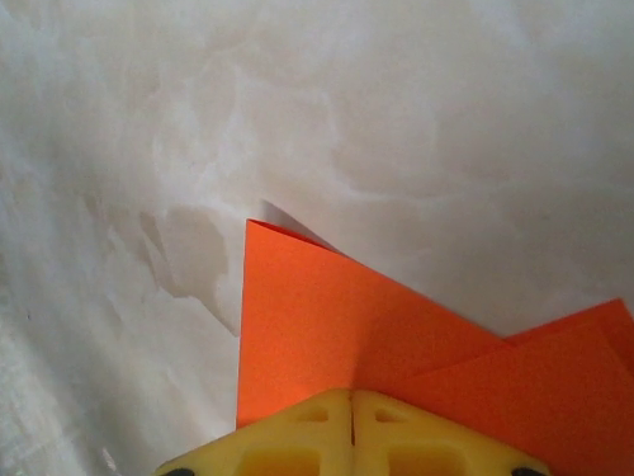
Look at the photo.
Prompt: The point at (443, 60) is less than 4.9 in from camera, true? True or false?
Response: true

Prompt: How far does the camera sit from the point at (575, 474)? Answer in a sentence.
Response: The point at (575, 474) sits about 2.5 in away.

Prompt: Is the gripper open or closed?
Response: Closed, or nearly so

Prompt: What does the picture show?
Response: Folded bright orange paper lies on a pale marbled surface, with yellow gripper fingers at the bottom edge of the view.

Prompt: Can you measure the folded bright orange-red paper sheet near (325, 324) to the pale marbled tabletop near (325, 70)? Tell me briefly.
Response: approx 1.8 in

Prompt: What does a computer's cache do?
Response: It keeps frequently used data close at hand so it can be accessed faster.

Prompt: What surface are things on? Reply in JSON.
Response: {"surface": "pale marbled surface", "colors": ["beige", "off-white"]}

